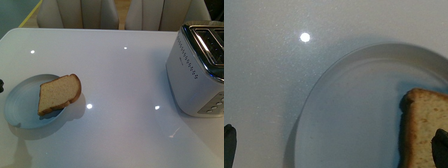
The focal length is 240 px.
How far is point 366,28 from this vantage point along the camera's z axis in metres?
0.256

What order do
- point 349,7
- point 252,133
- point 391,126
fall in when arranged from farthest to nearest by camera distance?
point 349,7
point 391,126
point 252,133

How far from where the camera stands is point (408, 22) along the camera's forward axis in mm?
273

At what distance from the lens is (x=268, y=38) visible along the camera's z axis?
0.224m

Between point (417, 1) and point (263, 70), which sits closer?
point (263, 70)

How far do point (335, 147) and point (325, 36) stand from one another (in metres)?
0.109

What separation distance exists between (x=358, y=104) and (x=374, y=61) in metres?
0.044

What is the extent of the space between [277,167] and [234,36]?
12.6 centimetres

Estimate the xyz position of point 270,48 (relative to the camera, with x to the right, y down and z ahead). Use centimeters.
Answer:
(-6.2, -3.4, 22.1)

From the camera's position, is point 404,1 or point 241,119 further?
point 404,1

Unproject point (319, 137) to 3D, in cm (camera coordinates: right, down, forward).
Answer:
(-1.4, 4.6, 20.5)

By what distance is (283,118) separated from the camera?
206 millimetres

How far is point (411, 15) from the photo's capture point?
0.910 feet

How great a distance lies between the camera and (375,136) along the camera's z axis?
0.219 m

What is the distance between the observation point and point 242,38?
8.55 inches

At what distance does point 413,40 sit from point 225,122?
0.206m

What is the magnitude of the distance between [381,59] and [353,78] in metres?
0.034

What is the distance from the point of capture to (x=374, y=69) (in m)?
0.233

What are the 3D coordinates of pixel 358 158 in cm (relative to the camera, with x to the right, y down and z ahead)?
(1.9, 6.5, 21.1)

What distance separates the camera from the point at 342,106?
21.8cm

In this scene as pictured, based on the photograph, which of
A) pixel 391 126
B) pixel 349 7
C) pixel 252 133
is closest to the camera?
pixel 252 133

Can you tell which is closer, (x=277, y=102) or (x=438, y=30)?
(x=277, y=102)

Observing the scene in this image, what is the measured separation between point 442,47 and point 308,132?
180mm
